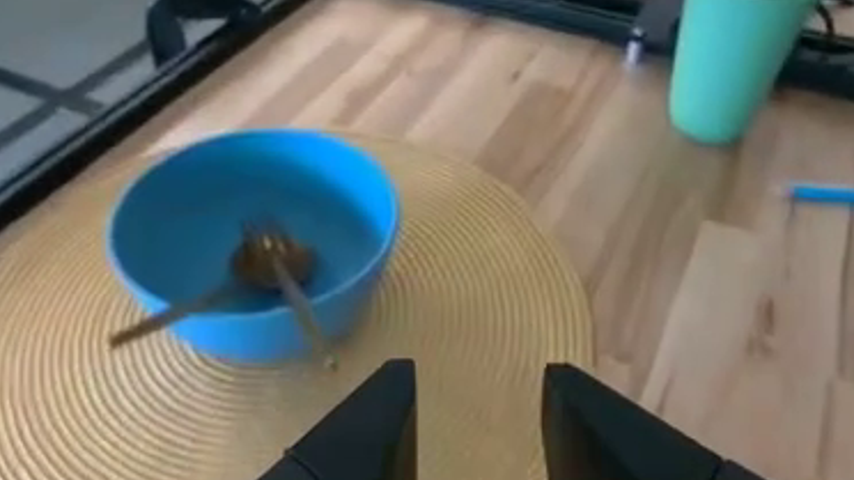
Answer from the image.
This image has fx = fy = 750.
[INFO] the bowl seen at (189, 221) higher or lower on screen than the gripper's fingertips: higher
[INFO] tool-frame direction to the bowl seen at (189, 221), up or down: down
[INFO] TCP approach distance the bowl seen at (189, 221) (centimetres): 33.3
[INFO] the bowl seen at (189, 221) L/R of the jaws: left
